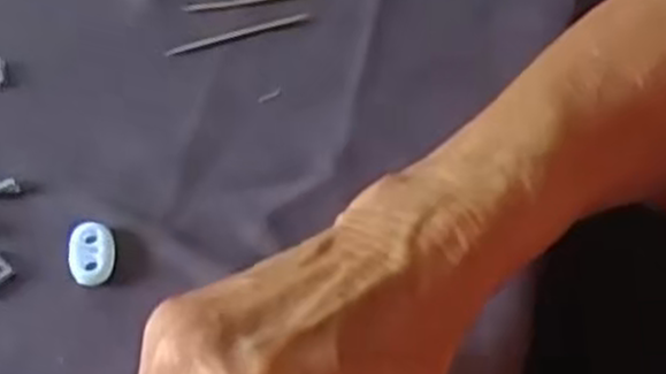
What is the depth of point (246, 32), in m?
0.37
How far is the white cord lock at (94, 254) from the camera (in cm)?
32.2
